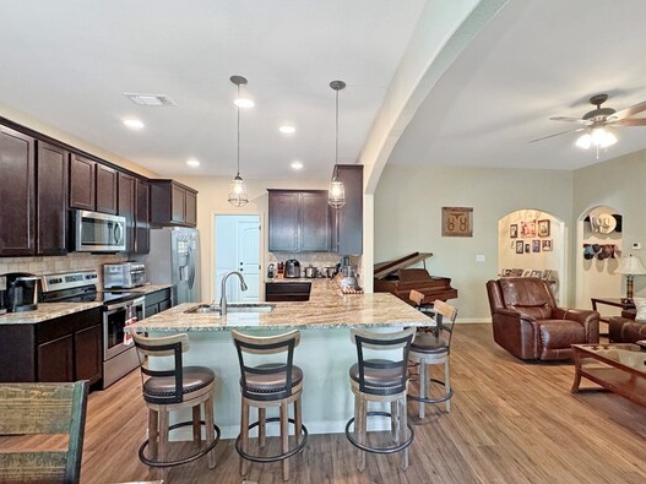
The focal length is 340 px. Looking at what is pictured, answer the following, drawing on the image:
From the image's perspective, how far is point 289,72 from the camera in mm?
2752

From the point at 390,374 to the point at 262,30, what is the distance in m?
2.38

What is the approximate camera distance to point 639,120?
3.06 metres

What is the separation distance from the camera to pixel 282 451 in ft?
6.73

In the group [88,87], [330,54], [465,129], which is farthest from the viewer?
[465,129]

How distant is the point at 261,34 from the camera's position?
2301 millimetres

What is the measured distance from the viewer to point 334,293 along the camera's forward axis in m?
4.04

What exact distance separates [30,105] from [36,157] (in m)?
0.70

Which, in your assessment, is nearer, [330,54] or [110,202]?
[330,54]

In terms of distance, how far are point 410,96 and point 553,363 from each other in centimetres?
389

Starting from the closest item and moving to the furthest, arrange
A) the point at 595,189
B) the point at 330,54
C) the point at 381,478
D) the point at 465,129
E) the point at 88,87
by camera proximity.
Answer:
the point at 381,478 < the point at 330,54 < the point at 88,87 < the point at 465,129 < the point at 595,189

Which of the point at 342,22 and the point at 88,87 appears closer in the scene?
the point at 342,22

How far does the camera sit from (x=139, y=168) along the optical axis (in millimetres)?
6049

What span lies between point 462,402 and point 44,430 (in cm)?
306

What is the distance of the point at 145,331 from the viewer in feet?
7.92

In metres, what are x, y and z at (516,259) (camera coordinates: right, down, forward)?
(4.83, 0.44, 8.07)

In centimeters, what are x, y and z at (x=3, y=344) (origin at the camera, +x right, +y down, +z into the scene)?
(-250, 82, 280)

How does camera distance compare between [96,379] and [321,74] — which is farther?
[96,379]

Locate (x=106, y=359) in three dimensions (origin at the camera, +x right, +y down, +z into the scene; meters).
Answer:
(-2.22, 1.22, 3.60)

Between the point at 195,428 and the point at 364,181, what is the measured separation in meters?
3.09

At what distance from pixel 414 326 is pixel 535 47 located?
86.5 inches

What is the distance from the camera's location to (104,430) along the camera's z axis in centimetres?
276

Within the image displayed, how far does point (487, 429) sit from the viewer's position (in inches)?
101
